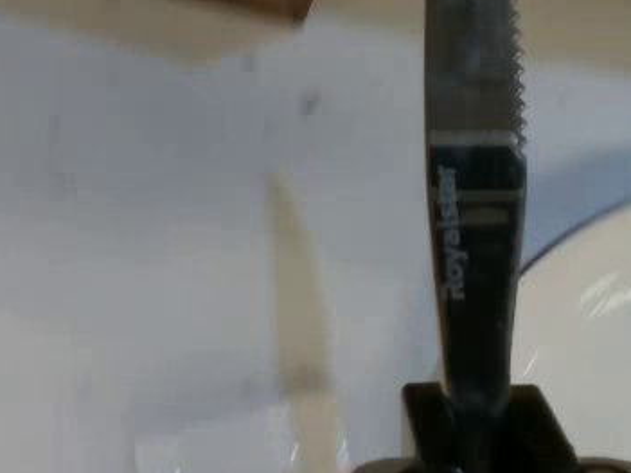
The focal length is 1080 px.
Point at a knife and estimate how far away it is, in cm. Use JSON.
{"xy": [477, 164], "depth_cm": 15.6}
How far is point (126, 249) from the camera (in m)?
0.398
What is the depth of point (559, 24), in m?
0.388
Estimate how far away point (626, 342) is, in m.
0.359
